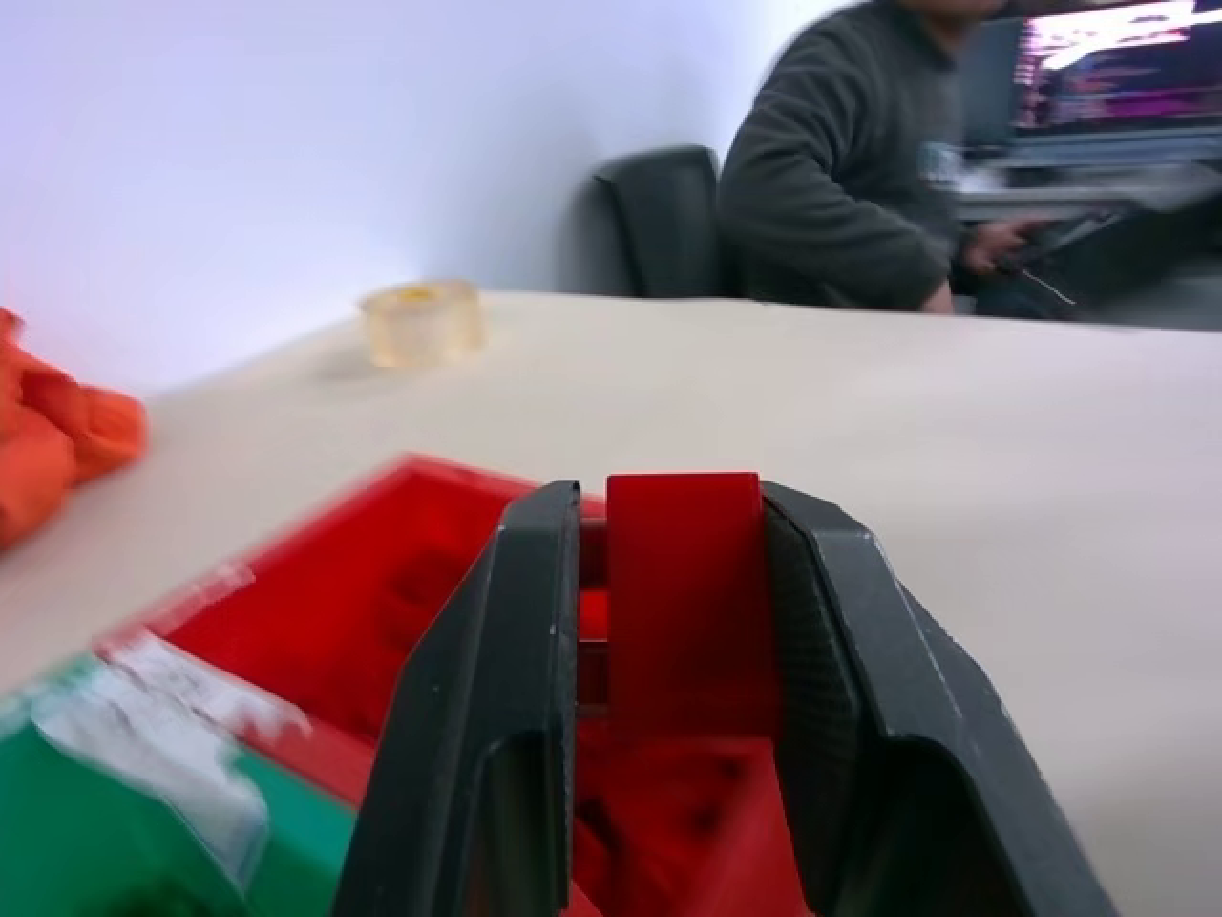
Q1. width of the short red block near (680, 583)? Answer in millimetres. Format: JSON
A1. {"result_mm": 18}

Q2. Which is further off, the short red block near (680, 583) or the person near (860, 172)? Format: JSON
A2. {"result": "person"}

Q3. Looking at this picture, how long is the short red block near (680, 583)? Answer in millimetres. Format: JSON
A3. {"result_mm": 30}

